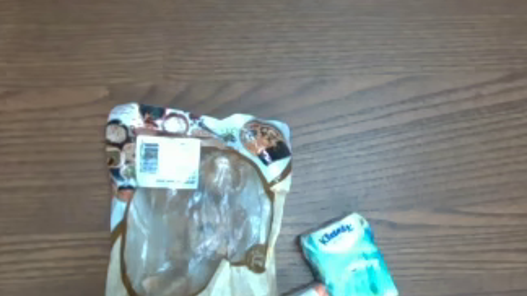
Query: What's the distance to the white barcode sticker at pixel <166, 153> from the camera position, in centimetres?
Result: 41.0 cm
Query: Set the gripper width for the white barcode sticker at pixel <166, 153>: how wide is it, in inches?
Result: 1.9 in
